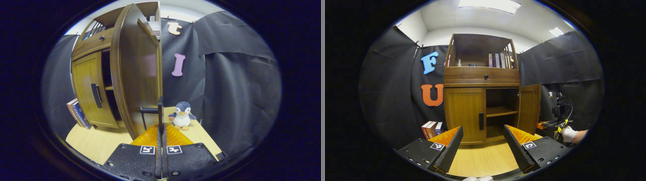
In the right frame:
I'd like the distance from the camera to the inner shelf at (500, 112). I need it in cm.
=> about 59.3 cm
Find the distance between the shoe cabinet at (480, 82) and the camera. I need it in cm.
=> about 49.4 cm
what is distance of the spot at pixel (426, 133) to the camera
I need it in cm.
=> about 39.0 cm
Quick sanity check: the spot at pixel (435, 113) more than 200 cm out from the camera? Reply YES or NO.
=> NO
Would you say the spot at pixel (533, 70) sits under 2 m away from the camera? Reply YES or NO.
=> YES
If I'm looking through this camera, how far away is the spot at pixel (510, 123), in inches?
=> about 25.9 in
